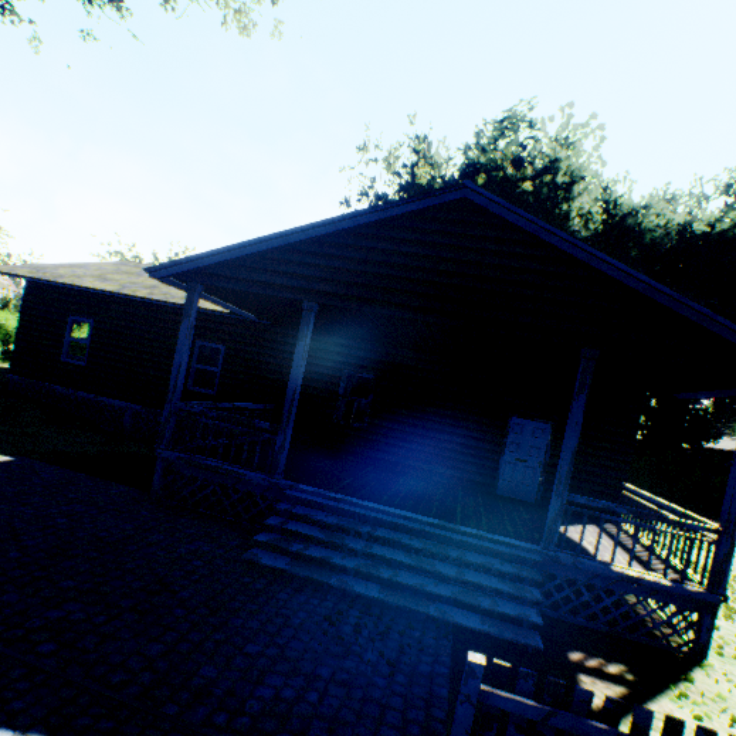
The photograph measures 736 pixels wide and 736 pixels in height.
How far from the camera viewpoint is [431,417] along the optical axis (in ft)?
42.3

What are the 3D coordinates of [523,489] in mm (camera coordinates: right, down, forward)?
(4271, 3346, 12174)

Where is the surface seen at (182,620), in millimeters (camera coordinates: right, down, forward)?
(-2162, 2950, 5096)

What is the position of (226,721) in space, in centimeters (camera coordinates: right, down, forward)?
(-123, 307, 373)

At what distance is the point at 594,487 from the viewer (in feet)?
38.8

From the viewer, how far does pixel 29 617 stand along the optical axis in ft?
15.1

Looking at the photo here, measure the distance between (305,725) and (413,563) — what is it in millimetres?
3260

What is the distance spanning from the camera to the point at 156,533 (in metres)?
7.43

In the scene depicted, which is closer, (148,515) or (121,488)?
(148,515)

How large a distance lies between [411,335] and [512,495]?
18.2ft

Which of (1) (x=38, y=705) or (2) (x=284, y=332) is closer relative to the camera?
(1) (x=38, y=705)

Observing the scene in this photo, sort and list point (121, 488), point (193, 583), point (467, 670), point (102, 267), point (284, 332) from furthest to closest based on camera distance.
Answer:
point (102, 267), point (284, 332), point (121, 488), point (193, 583), point (467, 670)

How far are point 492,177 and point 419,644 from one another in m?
43.4

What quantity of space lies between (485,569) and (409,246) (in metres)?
6.51

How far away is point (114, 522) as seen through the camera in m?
7.54

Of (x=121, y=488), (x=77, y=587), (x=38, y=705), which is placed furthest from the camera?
(x=121, y=488)

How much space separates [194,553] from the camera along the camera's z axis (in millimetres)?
6953

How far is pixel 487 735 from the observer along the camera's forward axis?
317cm

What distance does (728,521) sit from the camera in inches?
270

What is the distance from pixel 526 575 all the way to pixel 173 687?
510 centimetres

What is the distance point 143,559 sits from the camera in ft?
21.1

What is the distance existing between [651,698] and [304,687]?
4443 millimetres

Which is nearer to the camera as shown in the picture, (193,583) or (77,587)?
(77,587)
